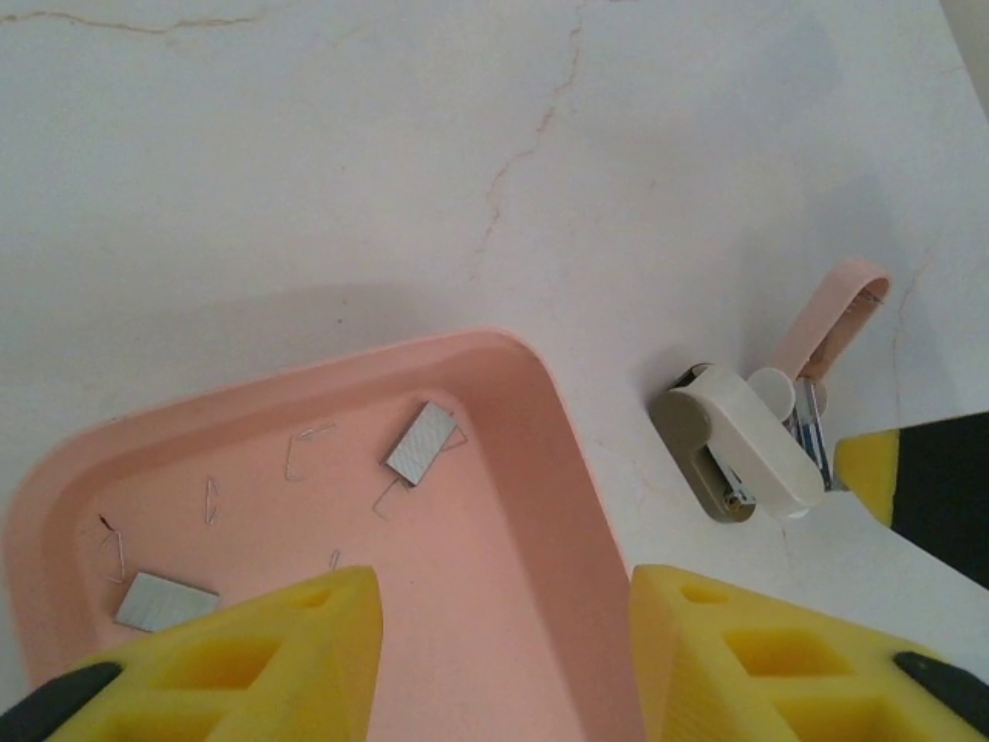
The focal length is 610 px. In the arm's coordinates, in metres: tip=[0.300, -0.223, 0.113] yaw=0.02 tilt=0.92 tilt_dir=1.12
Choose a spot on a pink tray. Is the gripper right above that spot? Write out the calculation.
Pink tray: pixel (496, 560)
Where the gripper would land: (334, 592)
Error right in the picture ≈ 0.052 m
Error up in the picture ≈ 0.009 m
Picture right, in the arm's axes = (cos(yaw), sin(yaw)) = (cos(0.02), sin(0.02)) = (1.000, 0.020)
Picture up, in the arm's axes = (-sin(yaw), cos(yaw)) = (-0.020, 1.000)
Move = error right * picture right + error up * picture up = 0.052 * (1.000, 0.020) + 0.009 * (-0.020, 1.000) = (0.052, 0.010) m
Goal = tip + move = (0.300, -0.223) + (0.052, 0.010) = (0.352, -0.213) m
Distance to move = sqrt(0.052^2 + 0.010^2) = 0.053 m
Lined up (within 0.02 m)? 0.053 >= 0.02, so no
